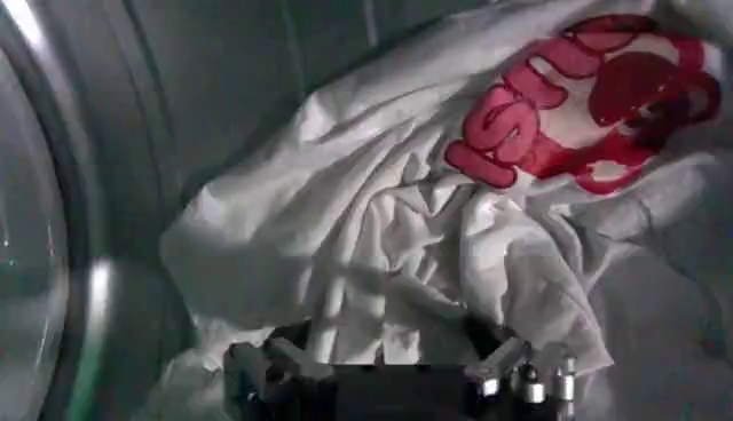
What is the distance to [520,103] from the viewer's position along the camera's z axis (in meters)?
0.161

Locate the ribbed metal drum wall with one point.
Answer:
[230,79]

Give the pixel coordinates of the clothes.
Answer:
[389, 216]
